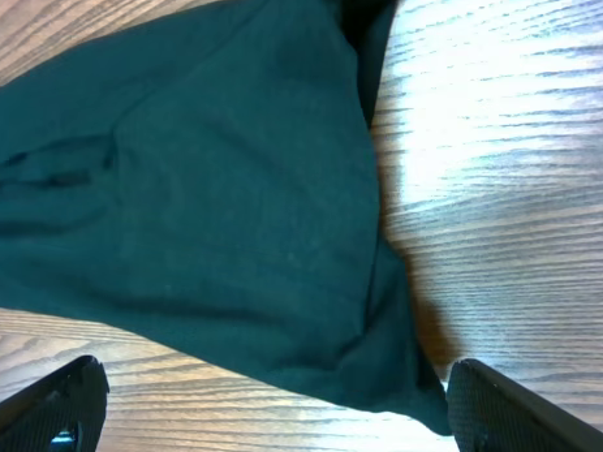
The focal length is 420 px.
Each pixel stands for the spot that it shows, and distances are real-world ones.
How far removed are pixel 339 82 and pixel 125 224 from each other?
17.8 cm

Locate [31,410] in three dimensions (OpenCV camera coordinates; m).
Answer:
(-0.044, 0.030, 0.065)

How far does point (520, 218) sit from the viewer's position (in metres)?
0.216

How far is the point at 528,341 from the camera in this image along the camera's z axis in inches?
8.82

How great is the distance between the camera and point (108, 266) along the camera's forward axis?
0.311m

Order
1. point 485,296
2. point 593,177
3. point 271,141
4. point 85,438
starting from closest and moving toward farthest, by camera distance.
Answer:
1. point 85,438
2. point 593,177
3. point 485,296
4. point 271,141

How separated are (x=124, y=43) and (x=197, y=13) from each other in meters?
0.059

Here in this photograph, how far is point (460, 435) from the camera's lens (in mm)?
92

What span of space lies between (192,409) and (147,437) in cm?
5.9

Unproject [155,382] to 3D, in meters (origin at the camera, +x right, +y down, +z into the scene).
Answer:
(-0.115, 0.123, 0.325)

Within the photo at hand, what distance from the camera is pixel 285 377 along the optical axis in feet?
0.886

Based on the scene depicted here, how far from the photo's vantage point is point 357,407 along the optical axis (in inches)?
10.00

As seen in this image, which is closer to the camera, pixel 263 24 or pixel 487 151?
pixel 487 151

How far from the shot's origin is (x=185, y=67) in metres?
0.262

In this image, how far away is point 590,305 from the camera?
0.693 feet

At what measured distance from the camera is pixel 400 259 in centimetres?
23.8

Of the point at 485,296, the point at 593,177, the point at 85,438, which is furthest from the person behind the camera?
the point at 485,296

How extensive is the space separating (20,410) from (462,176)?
21.0cm

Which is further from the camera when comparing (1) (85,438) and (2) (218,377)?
(2) (218,377)

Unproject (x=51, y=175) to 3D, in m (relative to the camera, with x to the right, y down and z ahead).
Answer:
(-0.196, -0.040, 0.318)

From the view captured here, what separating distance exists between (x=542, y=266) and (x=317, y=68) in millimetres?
156

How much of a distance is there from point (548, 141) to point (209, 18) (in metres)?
0.198
